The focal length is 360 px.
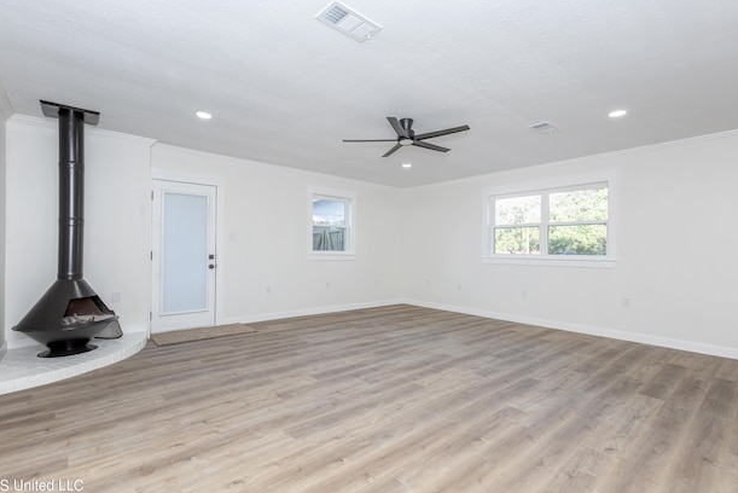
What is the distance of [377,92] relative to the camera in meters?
3.25

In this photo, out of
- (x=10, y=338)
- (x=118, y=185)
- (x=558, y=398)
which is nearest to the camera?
(x=558, y=398)

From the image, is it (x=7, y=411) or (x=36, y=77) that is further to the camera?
(x=36, y=77)

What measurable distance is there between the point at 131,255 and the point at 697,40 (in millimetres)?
5859

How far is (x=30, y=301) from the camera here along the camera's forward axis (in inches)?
157

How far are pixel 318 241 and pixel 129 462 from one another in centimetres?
506

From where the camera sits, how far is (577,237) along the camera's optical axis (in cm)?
561

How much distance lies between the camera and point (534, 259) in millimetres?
5996

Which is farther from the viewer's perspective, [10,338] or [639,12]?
[10,338]

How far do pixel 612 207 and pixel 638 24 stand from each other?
3.49 m

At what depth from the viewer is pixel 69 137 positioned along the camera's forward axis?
374 cm

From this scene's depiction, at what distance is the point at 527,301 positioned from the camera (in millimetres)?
6045

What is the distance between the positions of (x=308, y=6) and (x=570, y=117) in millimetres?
2989

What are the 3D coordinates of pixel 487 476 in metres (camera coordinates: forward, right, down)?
(1.93, 0.63, 1.22)

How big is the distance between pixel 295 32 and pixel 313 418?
2616 mm

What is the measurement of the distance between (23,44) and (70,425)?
8.64 feet

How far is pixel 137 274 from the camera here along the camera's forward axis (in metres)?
4.71

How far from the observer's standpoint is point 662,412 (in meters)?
2.74

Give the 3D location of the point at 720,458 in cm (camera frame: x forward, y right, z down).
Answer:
(214, 205, 124)

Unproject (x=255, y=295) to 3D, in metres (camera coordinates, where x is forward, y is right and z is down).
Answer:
(5.89, -1.85, 0.80)

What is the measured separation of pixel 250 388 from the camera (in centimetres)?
308

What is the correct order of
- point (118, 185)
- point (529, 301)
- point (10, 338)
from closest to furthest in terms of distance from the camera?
1. point (10, 338)
2. point (118, 185)
3. point (529, 301)

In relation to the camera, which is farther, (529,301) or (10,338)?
(529,301)
